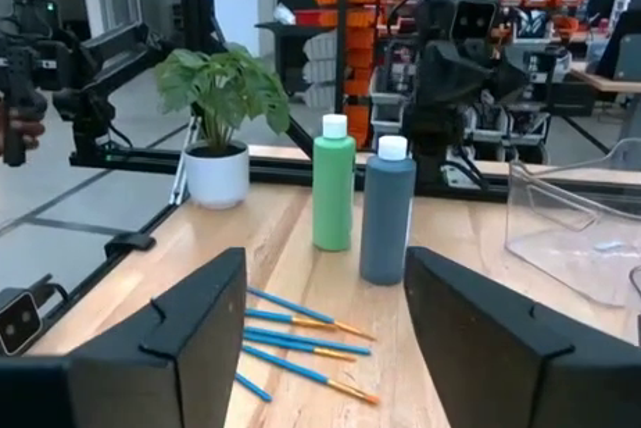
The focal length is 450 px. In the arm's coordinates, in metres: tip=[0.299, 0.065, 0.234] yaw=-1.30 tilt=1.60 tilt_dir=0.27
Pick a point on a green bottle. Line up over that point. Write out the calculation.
Green bottle: at (336, 145)
Going straight down, the gripper lands: below the picture
Gap right in the picture ≈ 0.048 m
Gap up in the picture ≈ 0.401 m
Picture right, in the arm's axes = (cos(yaw), sin(yaw)) = (cos(-1.30), sin(-1.30)) = (0.267, -0.964)
Picture up, in the arm's axes = (-sin(yaw), cos(yaw)) = (0.964, 0.267)
Move = gap right × picture right + gap up × picture up = 0.048 × (0.267, -0.964) + 0.401 × (0.964, 0.267) = (0.399, 0.061) m
New position = tip + move = (0.299, 0.065) + (0.399, 0.061) = (0.698, 0.126) m
Distance to move = √(0.399² + 0.061²) = 0.404 m
Lined up to begin with (within 0.02 m)? 0.404 ≥ 0.02, so no
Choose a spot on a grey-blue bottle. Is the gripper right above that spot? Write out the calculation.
Grey-blue bottle: at (391, 168)
Going straight down, the gripper lands: below the picture
Gap right in the picture ≈ 0.095 m
Gap up in the picture ≈ 0.326 m
Picture right, in the arm's axes = (cos(yaw), sin(yaw)) = (cos(-1.30), sin(-1.30)) = (0.267, -0.964)
Picture up, in the arm's axes = (-sin(yaw), cos(yaw)) = (0.964, 0.267)
Move = gap right × picture right + gap up × picture up = 0.095 × (0.267, -0.964) + 0.326 × (0.964, 0.267) = (0.340, -0.005) m
New position = tip + move = (0.299, 0.065) + (0.340, -0.005) = (0.639, 0.060) m
Distance to move = √(0.340² + (-0.005)²) = 0.340 m
Lined up (within 0.02 m)? 0.340 ≥ 0.02, so no
